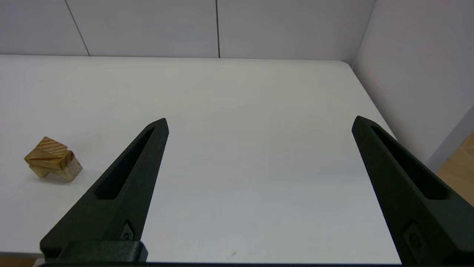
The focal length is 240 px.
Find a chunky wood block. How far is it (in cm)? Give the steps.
Location: (50, 158)
Edges: (36, 146), (72, 180)
Size in pixels = √((72 − 36)² + (180 − 146)²) = 50 px
Physical size ≈ 7.1 cm
Depth = focal length × physical size ÷ size in pixels = 240 × 7.1 ÷ 50 = 34.1 cm
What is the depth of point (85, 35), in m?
0.65
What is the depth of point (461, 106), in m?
0.34
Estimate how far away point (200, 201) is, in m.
0.35
